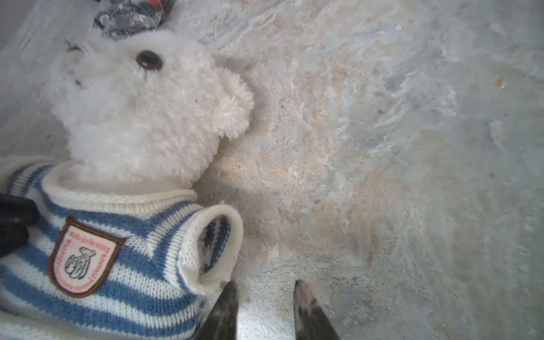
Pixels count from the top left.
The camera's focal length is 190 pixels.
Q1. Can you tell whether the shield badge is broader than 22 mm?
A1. yes

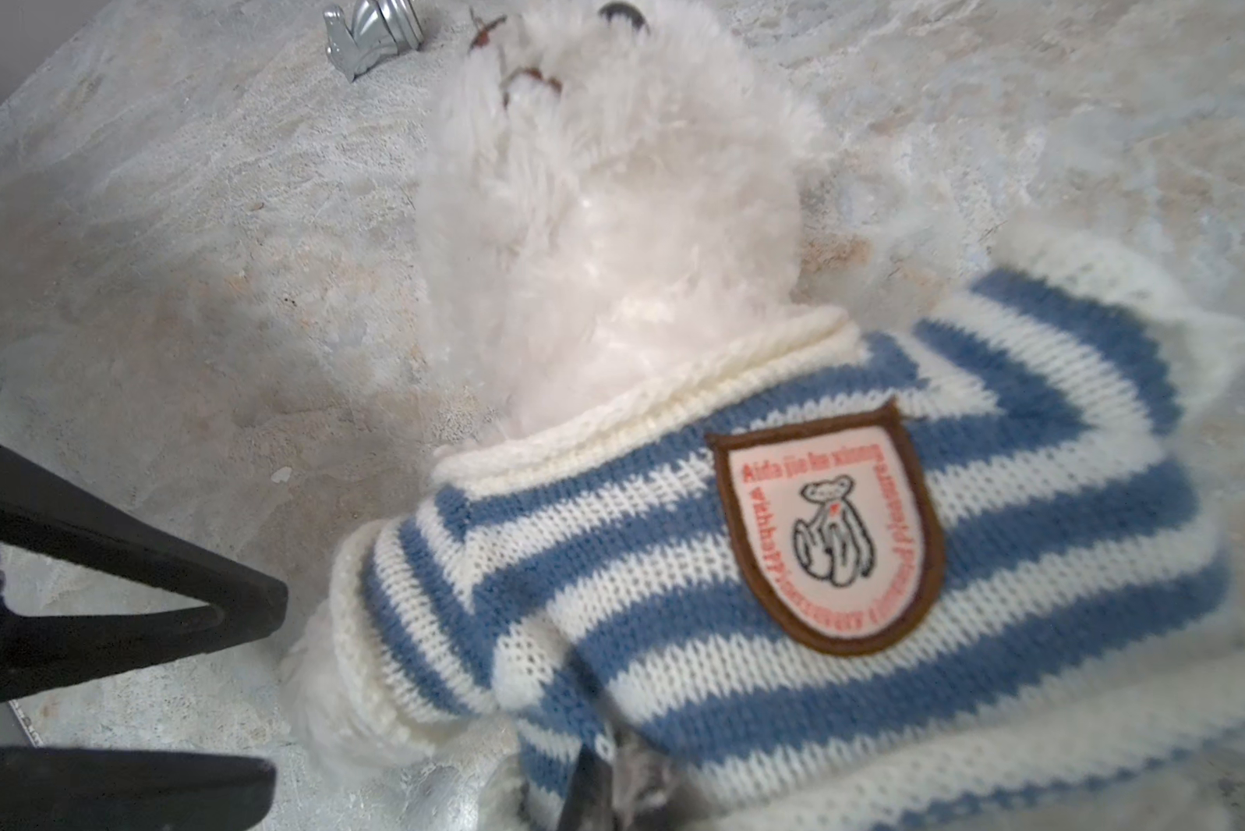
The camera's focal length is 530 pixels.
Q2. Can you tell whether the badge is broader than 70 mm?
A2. no

